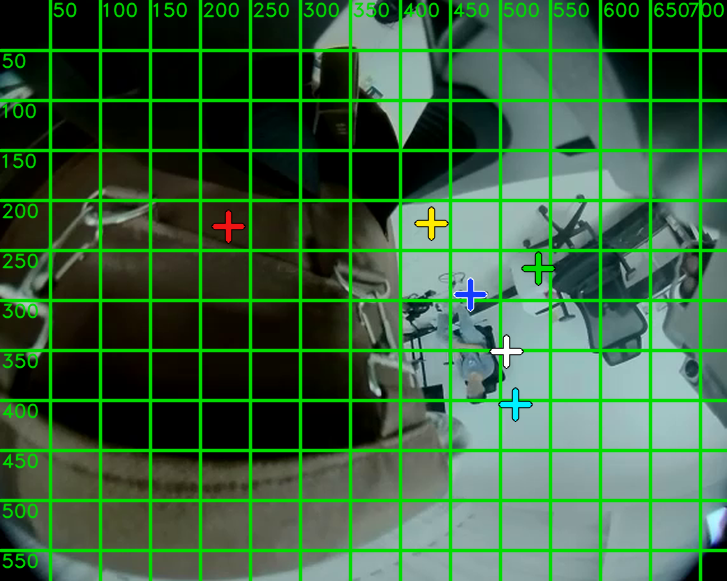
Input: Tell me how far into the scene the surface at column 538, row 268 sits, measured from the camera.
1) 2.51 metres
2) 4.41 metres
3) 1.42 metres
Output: 3
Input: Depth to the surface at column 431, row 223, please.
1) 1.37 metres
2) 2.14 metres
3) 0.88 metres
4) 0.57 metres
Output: 1
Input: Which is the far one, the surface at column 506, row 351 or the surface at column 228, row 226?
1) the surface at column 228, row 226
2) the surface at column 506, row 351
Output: 2
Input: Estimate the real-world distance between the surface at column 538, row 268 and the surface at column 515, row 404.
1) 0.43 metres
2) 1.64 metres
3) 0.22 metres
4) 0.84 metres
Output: 2
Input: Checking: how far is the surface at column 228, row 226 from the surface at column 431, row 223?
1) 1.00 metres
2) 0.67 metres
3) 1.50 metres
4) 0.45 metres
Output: 3
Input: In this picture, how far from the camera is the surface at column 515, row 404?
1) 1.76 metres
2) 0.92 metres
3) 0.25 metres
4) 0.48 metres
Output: 1
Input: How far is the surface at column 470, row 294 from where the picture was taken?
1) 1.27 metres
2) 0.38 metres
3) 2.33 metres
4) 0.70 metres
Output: 3
